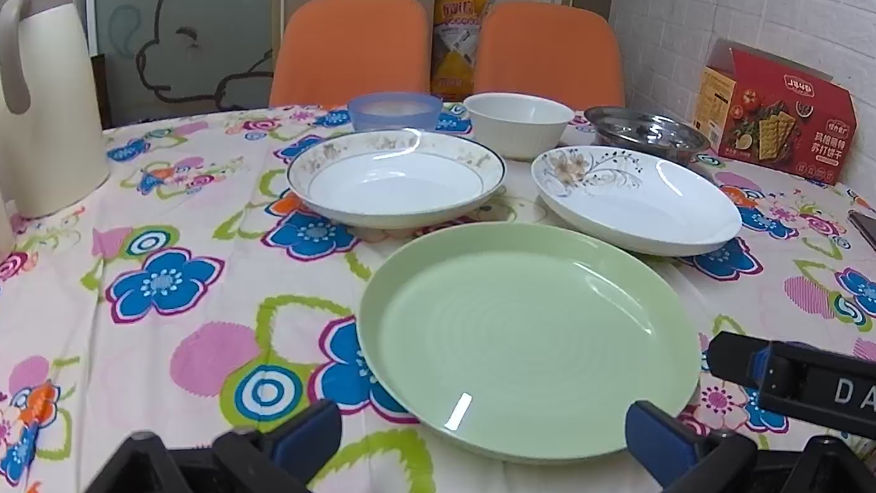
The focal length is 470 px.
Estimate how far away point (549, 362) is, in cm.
24.0
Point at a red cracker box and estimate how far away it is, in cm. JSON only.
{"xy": [776, 115], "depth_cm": 52.8}
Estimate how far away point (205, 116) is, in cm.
54.2
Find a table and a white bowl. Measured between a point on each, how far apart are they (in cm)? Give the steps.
Table: at (162, 377), depth ≈ 19.7 cm
White bowl: at (518, 123), depth ≈ 41.7 cm
Difference across the image ≈ 28.0 cm
Depth difference = 41.7 - 19.7 = 22.0 cm
Distance = sqrt(difference across the image^2 + depth difference^2) = sqrt(28.0^2 + 22.0^2) = 35.6 cm
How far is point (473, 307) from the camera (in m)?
0.269
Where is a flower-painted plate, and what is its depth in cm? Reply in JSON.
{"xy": [641, 200], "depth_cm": 41.2}
